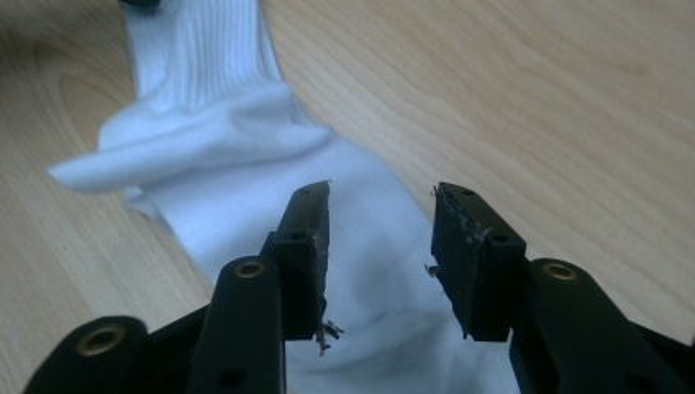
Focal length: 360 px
(1) how far is it the surface at 79,150 to the surface at 666,45
I need it in mm.
Solution: 310
(2) Which is nearer to the camera, would you say: the ribbed cuff or the surface at 346,240?
Solution: surface at 346,240
(3) Estimate depth: the surface at 520,164. I need it in mm.
Solution: 167
